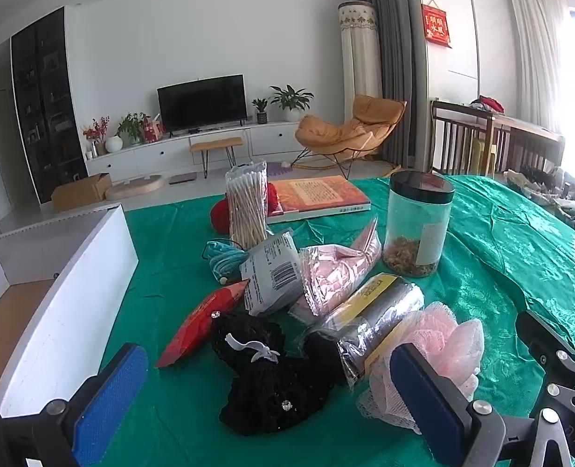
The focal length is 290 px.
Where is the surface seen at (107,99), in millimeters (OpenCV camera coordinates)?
(-1851, -1482, 2368)

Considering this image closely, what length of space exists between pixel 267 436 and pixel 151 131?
2994mm

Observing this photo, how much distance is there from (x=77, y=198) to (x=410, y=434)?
3.087m

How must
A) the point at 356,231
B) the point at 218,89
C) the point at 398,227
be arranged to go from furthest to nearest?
the point at 218,89
the point at 356,231
the point at 398,227

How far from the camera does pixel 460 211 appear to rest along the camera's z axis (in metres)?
0.529

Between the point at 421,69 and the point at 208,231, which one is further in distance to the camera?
the point at 421,69

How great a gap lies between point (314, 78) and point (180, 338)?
10.128ft

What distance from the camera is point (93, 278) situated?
0.262m

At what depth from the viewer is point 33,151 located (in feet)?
7.367

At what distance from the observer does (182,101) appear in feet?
8.456

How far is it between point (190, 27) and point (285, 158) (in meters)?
1.768

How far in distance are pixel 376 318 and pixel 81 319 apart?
0.900ft

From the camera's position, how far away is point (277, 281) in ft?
0.965

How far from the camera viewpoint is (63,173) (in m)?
2.482

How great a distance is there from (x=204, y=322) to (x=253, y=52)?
2993 millimetres

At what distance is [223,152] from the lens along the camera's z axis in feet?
8.958

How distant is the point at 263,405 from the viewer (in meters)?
0.178

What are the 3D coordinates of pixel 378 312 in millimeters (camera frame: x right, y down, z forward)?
(77, 64, 224)

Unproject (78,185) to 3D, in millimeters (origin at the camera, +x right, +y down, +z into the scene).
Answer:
(-2031, -531, 2252)

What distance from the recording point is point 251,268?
13.32 inches

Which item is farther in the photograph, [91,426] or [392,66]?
[392,66]

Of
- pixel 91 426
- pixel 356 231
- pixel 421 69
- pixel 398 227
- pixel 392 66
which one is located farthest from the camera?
pixel 392 66

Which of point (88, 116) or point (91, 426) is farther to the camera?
point (88, 116)
